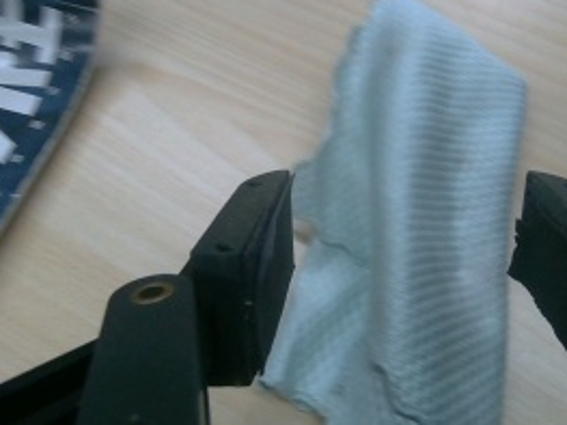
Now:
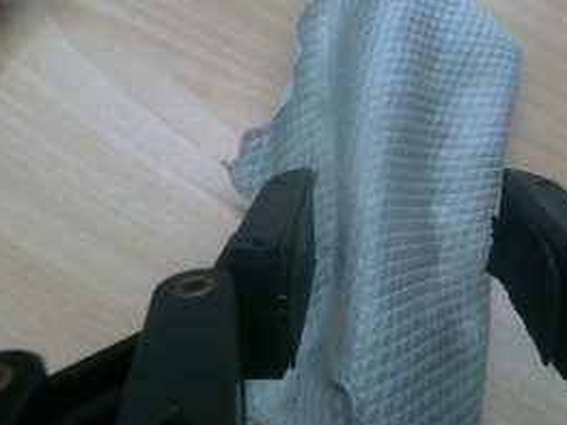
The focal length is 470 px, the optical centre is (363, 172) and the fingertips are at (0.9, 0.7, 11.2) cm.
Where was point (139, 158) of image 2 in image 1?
[207, 191]
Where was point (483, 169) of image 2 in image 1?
[498, 188]
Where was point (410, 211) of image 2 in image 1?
[433, 225]
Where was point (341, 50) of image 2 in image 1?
[371, 94]
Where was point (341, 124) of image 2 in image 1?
[373, 154]
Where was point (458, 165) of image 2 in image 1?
[474, 185]
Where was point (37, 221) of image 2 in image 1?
[129, 244]
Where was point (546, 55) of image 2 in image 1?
[550, 86]
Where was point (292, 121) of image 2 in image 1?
[332, 154]
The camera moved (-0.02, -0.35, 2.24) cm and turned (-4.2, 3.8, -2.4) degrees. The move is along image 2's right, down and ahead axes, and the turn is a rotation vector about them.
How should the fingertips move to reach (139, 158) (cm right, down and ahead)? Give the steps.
Same point in image 1: (207, 191)
Lens distortion: small
Without the rotation = (207, 191) rotated by (4.2, -3.8, 2.4) degrees = (172, 149)
Shift in x = 172 - 139 = 33 px
Pixels from centre = 172 - 363 = -191 px
Depth = (focal length · move right - pixels from centre · move ahead) / shift = (470 · (-0.02) - (-191) · 2.24) / 33 = (-9.4 - (-427.84)) / 33 = 418.44 / 33 = 12.7 cm
Right of the camera = (x - centre x) · depth / focal length = (139 - 363) · 12.7 / 470 = -6.1 cm
Down from the camera = (y - centre y) · depth / focal length = (158 - 172) · 12.7 / 470 = -0.4 cm
Offset = (right, down, depth) - fingertips = (-6.1, -0.4, 12.7) - (0.9, 0.7, 11.2) = (-7.0, -1.1, 1.5) cm
Between the fingers? no
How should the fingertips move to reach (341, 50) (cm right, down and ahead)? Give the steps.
Same point in image 1: (371, 94)
Lens distortion: small
Without the rotation = (371, 94) rotated by (4.2, -3.8, 2.4) degrees = (344, 58)
Shift in y = 58 - 50 = 8 px, too small to triangulate
Depth ≈ 11.6 cm
Right of the camera = (x - centre x) · depth / focal length = (341 - 363) · 11.6 / 470 = -0.5 cm
Down from the camera = (y - centre y) · depth / focal length = (50 - 172) · 11.6 / 470 = -3.0 cm
Offset = (right, down, depth) - fingertips = (-0.5, -3.0, 11.6) - (0.9, 0.7, 11.2) = (-1.4, -3.7, 0.4) cm
Between the fingers? no
